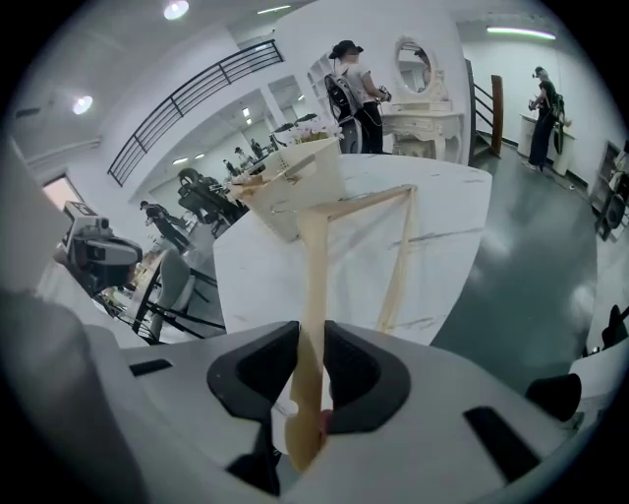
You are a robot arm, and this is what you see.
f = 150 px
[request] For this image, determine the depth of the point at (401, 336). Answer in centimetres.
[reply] Close to 15.2 centimetres.
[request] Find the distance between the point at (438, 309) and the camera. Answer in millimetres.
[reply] Close to 149 millimetres.
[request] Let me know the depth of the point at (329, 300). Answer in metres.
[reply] 0.222 metres from the camera.
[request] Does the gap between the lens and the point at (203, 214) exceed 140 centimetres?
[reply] yes
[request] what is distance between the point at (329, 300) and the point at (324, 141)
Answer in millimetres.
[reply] Estimated: 363 millimetres.
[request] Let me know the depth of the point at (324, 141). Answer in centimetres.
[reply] Looks like 32.0 centimetres.
